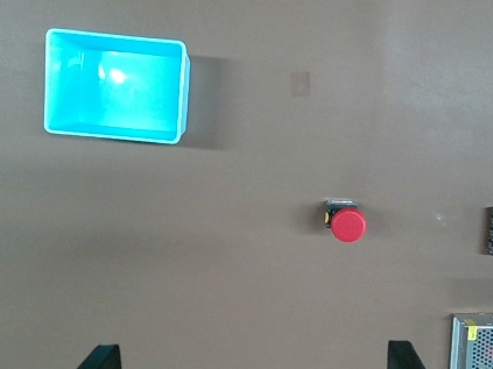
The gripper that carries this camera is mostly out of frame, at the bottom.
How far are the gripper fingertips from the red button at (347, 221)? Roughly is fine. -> 35 cm, roughly.
